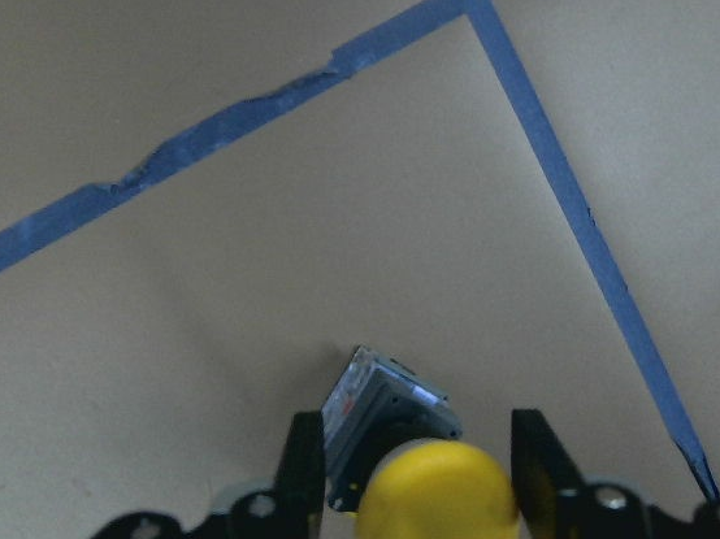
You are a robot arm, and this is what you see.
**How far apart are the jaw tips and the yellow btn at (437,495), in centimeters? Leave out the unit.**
3

